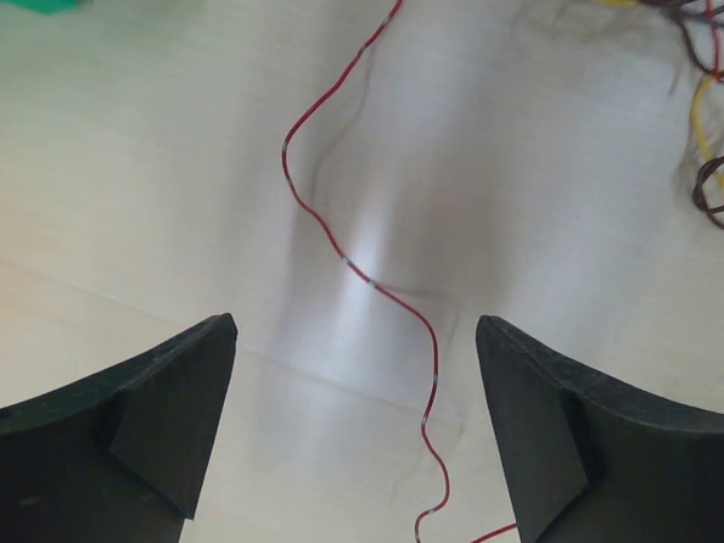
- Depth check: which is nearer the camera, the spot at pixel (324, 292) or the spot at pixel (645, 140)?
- the spot at pixel (645, 140)
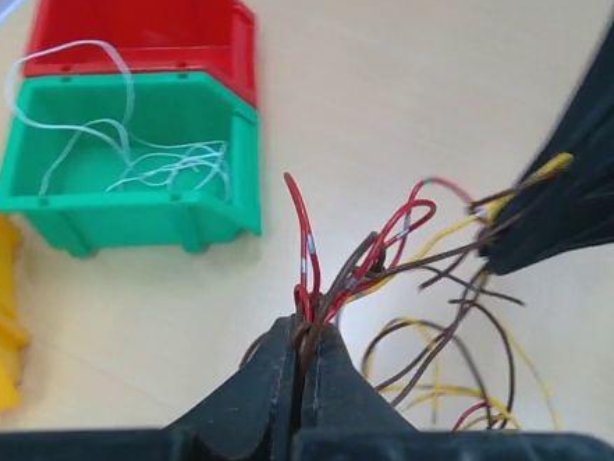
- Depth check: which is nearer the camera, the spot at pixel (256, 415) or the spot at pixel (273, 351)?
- the spot at pixel (256, 415)
